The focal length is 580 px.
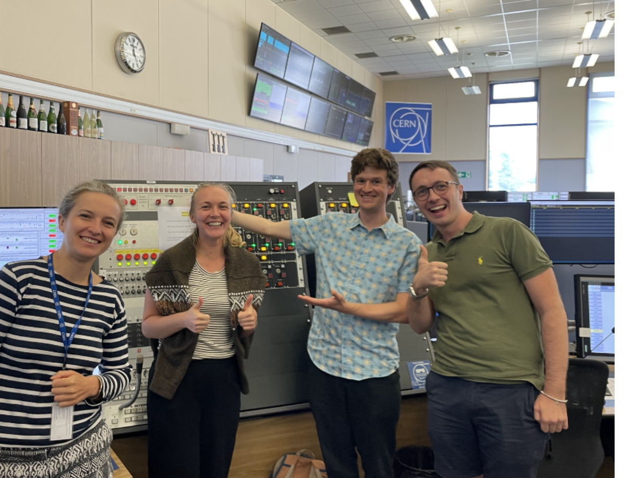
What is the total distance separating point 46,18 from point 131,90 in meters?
1.12

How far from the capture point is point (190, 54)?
6326 millimetres

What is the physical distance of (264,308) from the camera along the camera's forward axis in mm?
2790

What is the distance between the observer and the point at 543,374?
2.05 m

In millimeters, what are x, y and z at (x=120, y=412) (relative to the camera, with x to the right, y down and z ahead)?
(-825, 724, 2325)

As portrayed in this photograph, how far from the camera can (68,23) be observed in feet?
15.3

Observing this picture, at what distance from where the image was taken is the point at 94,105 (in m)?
4.98

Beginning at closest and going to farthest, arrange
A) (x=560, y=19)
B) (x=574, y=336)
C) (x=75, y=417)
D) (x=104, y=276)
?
(x=75, y=417)
(x=104, y=276)
(x=574, y=336)
(x=560, y=19)

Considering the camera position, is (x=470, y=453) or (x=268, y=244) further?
(x=268, y=244)

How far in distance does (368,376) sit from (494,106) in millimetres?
11847

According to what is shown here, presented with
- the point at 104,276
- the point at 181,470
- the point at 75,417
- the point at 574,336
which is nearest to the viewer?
the point at 75,417

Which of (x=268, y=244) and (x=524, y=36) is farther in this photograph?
(x=524, y=36)

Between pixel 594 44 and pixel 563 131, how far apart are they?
1.98m

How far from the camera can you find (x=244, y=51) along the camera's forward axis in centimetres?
744

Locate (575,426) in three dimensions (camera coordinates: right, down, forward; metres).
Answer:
(1.00, 0.74, 2.37)

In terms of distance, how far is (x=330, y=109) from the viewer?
403 inches

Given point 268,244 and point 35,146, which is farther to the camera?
point 35,146

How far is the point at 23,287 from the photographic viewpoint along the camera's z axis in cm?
136

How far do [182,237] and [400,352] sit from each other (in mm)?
1259

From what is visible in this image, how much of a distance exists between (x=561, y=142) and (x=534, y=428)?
1151 cm

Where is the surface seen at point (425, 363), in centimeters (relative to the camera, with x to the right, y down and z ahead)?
(55, 64, 305)

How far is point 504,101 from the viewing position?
42.1 ft

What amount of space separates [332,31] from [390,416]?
8.47 metres
